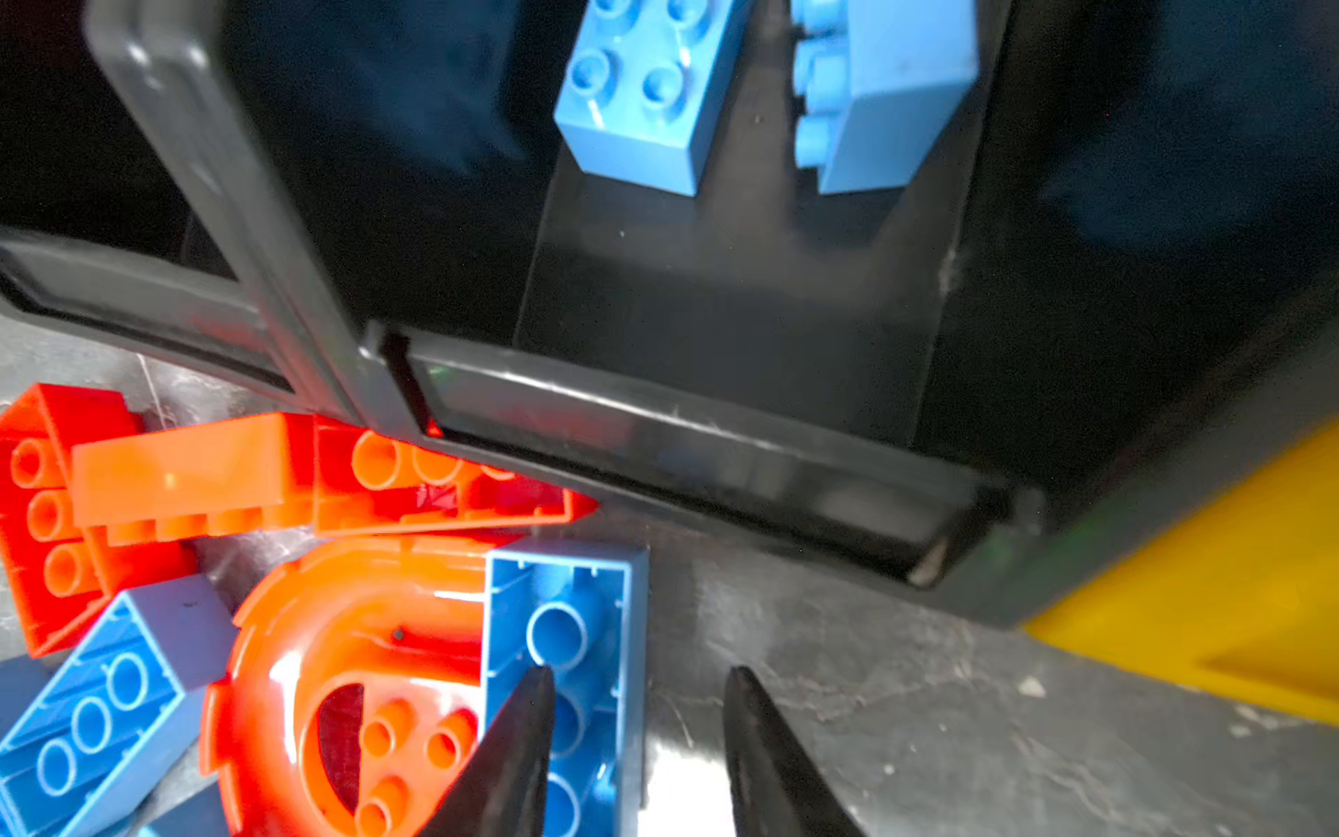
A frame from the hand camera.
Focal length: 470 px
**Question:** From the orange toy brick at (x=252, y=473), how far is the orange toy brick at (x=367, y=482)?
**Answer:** 1.0 inches

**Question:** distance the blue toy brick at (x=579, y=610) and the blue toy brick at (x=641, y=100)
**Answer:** 3.9 inches

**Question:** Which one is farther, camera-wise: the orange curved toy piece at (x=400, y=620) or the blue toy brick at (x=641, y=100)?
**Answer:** the orange curved toy piece

